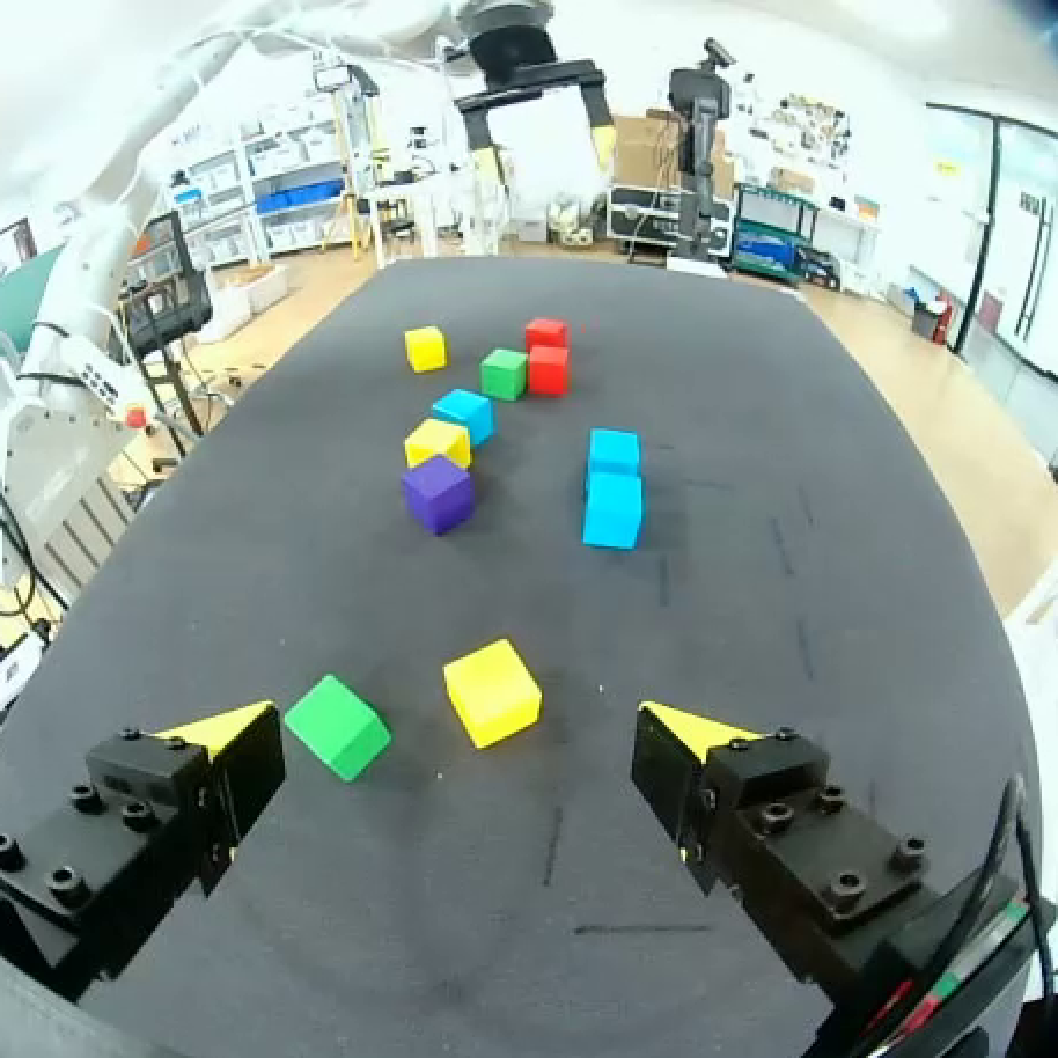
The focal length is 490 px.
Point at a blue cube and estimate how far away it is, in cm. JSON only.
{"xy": [464, 406], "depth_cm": 33.1}
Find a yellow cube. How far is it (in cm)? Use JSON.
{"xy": [494, 693], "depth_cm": 18.6}
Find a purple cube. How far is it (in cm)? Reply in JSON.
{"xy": [438, 487], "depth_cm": 27.3}
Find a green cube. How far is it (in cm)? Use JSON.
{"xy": [334, 723], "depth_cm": 18.1}
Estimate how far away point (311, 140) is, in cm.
314.8
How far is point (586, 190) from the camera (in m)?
3.260
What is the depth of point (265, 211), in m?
3.659
